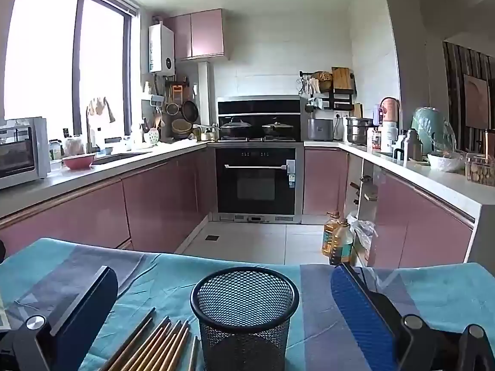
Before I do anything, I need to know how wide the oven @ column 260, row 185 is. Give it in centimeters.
80.9cm
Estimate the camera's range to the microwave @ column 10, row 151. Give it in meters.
0.702m
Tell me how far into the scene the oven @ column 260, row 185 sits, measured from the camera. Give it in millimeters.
2442mm
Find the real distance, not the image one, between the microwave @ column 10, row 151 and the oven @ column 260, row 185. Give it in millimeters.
2061mm
